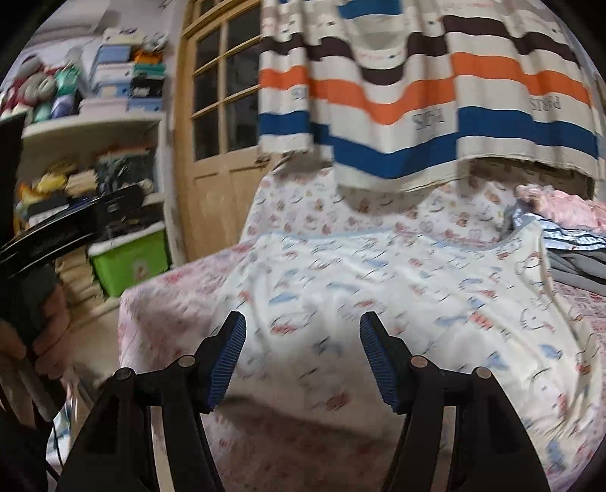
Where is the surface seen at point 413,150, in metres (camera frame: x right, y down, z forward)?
(0.228, -0.218, 0.407)

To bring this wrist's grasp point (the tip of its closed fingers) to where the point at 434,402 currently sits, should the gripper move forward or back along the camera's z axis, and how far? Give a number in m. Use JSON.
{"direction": "back", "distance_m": 0.077}

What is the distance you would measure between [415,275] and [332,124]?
0.397 metres

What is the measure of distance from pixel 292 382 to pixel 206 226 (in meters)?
1.192

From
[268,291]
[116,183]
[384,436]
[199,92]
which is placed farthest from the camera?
[199,92]

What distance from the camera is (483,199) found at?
0.412m

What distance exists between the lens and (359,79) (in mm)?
401

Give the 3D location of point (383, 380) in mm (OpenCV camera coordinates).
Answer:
(31, 48, 76)

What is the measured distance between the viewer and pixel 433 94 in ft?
1.219

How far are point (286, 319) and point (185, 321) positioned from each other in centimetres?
11.2

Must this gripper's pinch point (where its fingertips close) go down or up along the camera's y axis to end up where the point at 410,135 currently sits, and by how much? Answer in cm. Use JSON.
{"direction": "up", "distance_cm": 28.1}

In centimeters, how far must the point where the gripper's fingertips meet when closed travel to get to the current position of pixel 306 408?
6.0

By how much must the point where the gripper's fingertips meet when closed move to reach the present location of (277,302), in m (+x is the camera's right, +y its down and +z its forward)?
(-0.028, 0.012, 0.110)

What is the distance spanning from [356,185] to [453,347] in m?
0.430

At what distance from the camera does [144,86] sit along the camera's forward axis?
74.4 cm

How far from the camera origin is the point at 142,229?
0.957 meters

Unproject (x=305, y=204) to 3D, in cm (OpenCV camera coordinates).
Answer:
(0.6, -14.6, 65.6)

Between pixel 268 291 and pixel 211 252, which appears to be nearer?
pixel 268 291

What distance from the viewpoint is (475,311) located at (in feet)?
0.538

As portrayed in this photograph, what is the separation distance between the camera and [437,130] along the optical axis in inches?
16.22

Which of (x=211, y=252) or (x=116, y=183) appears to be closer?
(x=116, y=183)

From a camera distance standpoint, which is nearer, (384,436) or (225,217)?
(384,436)

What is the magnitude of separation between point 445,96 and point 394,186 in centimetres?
27.7

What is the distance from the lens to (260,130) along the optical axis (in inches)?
21.81

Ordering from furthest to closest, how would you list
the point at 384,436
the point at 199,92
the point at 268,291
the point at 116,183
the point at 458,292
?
the point at 199,92, the point at 116,183, the point at 268,291, the point at 458,292, the point at 384,436

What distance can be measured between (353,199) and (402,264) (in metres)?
0.330

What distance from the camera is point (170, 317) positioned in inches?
8.92
